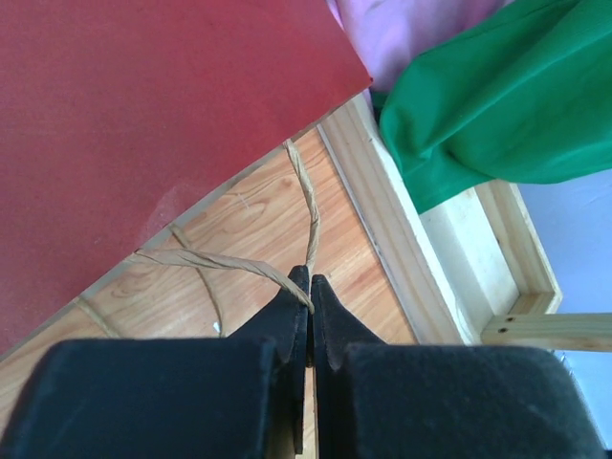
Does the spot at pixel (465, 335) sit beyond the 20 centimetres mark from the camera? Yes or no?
Yes

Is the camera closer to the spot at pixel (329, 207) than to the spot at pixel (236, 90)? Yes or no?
No

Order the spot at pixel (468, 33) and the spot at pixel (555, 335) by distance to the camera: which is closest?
The spot at pixel (468, 33)

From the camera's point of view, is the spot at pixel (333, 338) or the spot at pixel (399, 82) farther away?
The spot at pixel (399, 82)

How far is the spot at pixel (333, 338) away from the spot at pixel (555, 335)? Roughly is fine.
40 centimetres

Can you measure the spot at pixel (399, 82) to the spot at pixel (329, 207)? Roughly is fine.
12 centimetres

